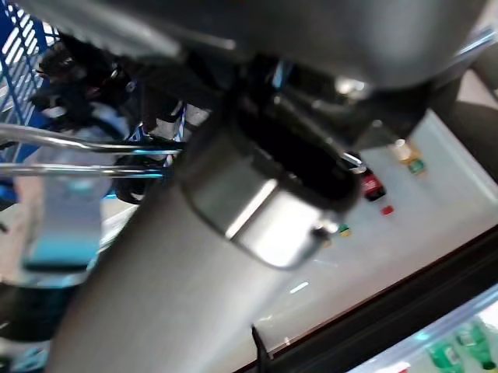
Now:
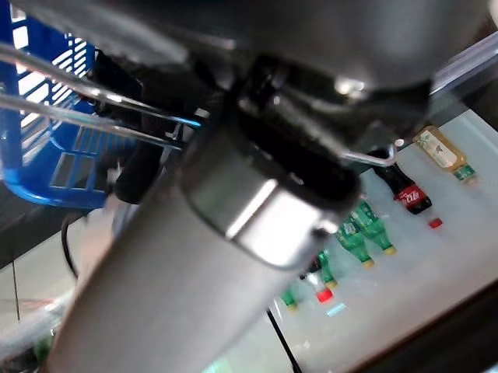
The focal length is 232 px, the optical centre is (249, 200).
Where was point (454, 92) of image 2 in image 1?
hidden
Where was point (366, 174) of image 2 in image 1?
hidden
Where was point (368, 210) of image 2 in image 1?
hidden
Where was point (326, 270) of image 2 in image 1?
hidden
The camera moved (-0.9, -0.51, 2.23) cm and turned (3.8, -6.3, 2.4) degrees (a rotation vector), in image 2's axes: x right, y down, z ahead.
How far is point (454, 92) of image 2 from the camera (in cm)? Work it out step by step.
Same point in image 1: hidden, so can't triangulate
Estimated depth ≈ 43.2 cm
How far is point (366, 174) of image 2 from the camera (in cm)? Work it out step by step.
Same point in image 1: hidden, so can't triangulate
Estimated depth ≈ 66.8 cm
